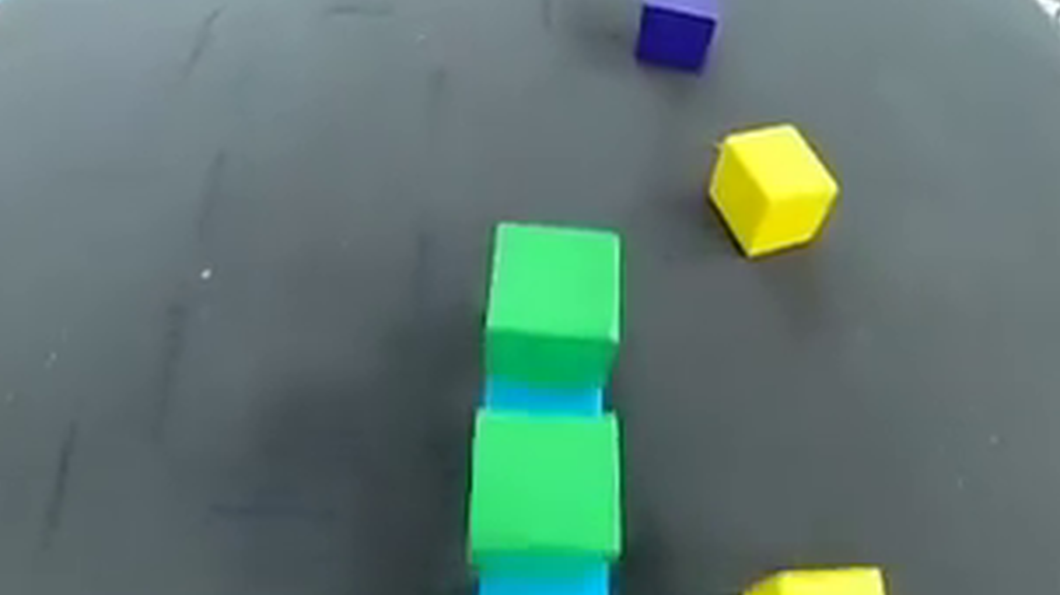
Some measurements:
**Question:** After a quarter turn clockwise of the image, which of the green cube @ column 554, row 278 or the end blue cube @ column 676, row 5 lies closer to the right edge?
**Answer:** the end blue cube

**Question:** From the camera's viewpoint, on which side of the yellow cube @ column 771, row 190 is the green cube @ column 554, row 278 not located: right or left?
**Answer:** right

**Question:** Were both items moved onto the same ray from the camera without changing their distances, which would be the occluder, the green cube @ column 554, row 278 or the end blue cube @ column 676, row 5?
**Answer:** the green cube

**Question:** Starting at the yellow cube @ column 771, row 190 in the picture, which direction, right or left, leads horizontally to the green cube @ column 554, row 278?
**Answer:** left

**Question:** With a dark bar growing down from the image's top, would the green cube @ column 554, row 278 stay uncovered longer than the end blue cube @ column 676, row 5?
**Answer:** yes

